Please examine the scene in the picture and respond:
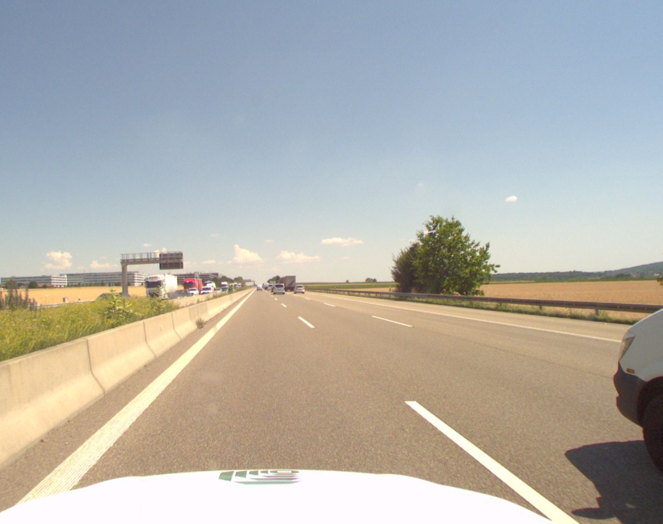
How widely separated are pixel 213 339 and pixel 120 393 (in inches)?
279

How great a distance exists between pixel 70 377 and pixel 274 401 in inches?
104

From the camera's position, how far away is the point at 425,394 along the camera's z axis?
7.02 m

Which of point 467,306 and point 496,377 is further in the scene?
point 467,306

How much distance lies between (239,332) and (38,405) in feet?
37.3

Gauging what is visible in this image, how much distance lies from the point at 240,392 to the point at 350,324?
12.7m

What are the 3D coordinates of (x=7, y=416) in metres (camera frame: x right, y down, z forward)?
(-3.05, 1.44, 4.18)

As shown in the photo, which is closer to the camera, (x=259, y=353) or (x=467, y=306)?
(x=259, y=353)

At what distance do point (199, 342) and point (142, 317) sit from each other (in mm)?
3082

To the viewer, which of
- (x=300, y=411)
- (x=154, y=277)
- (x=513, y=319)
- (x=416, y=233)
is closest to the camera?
(x=300, y=411)

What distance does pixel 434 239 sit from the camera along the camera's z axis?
48.5 m

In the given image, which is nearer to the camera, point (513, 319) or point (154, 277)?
point (513, 319)

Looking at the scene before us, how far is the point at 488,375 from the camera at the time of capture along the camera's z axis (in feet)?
28.1

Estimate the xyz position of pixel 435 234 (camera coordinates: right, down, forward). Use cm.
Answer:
(924, -245, 4816)

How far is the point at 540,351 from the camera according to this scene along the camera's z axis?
11763 millimetres

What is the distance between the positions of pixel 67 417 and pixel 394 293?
4722 centimetres

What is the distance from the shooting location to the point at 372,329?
17.1 metres

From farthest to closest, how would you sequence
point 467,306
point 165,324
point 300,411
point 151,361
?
point 467,306
point 165,324
point 151,361
point 300,411

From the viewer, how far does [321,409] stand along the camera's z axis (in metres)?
6.00

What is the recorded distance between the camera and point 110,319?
27.3 feet

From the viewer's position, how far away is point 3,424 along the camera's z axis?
404 centimetres

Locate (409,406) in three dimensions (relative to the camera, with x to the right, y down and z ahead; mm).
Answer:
(928, 1781, 6299)

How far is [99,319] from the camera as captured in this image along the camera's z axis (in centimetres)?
853
